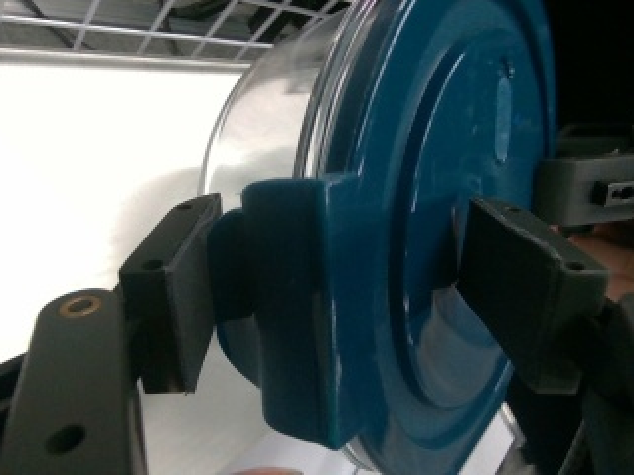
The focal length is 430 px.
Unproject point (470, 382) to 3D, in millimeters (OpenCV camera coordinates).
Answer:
(51, 48, 143)

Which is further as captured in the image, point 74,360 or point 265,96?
point 265,96

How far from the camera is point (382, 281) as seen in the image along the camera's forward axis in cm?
8.9

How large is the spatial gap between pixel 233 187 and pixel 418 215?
51 millimetres

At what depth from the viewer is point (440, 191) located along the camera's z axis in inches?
3.93

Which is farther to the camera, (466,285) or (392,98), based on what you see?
(466,285)

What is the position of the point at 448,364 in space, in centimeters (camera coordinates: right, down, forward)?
(3.7, 3.6, 12.2)

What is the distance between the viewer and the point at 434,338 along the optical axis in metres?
0.11

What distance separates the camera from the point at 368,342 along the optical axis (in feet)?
0.29

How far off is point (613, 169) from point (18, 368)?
0.18 meters

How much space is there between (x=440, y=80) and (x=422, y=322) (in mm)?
55

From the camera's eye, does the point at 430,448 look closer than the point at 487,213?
No

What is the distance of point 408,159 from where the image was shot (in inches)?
3.53

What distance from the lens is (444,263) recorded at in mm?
107

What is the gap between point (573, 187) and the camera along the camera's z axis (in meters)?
0.15

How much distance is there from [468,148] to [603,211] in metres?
0.09

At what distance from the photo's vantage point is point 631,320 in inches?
2.61

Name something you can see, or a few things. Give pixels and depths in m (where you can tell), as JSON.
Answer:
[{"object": "clear bowl", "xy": [267, 148]}, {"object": "blue lid", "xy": [452, 177], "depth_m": 0.103}]
